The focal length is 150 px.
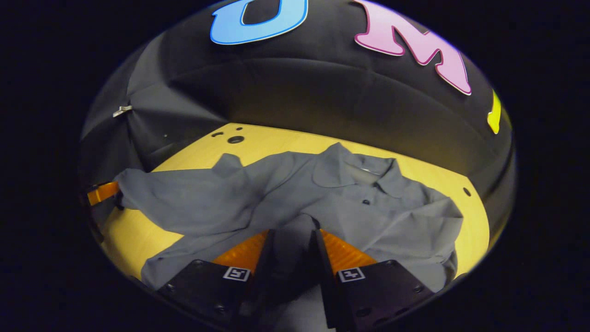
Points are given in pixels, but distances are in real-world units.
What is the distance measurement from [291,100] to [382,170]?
32.5 cm

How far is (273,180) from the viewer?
0.949 ft

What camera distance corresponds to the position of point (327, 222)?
19.4 centimetres

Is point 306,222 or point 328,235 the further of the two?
point 306,222

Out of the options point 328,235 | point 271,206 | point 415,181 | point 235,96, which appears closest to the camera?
point 328,235

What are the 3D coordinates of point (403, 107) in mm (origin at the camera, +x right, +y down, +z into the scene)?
(282, -185, 279)

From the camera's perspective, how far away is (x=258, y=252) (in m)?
0.09

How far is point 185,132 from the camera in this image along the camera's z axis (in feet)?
1.43

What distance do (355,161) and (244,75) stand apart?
399 millimetres

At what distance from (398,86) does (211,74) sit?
495 mm

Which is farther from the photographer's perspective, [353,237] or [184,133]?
[184,133]

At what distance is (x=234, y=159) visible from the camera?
32.2 cm

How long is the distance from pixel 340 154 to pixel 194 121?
500mm

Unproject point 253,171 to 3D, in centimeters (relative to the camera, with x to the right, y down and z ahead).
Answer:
(-8.9, 0.4, 30.1)

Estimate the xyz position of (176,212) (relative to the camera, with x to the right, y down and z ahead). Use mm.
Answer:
(-209, 85, 186)

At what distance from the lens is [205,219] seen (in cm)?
18.9

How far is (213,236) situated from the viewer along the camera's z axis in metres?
0.17

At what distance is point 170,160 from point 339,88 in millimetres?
533

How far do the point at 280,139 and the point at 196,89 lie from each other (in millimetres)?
336

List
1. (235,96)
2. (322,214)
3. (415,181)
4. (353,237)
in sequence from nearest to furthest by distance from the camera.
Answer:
(353,237) → (322,214) → (415,181) → (235,96)

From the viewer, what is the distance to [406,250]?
0.14m

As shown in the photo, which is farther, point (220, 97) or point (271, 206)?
point (220, 97)

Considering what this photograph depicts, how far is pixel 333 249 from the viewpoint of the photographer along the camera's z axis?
0.314 feet
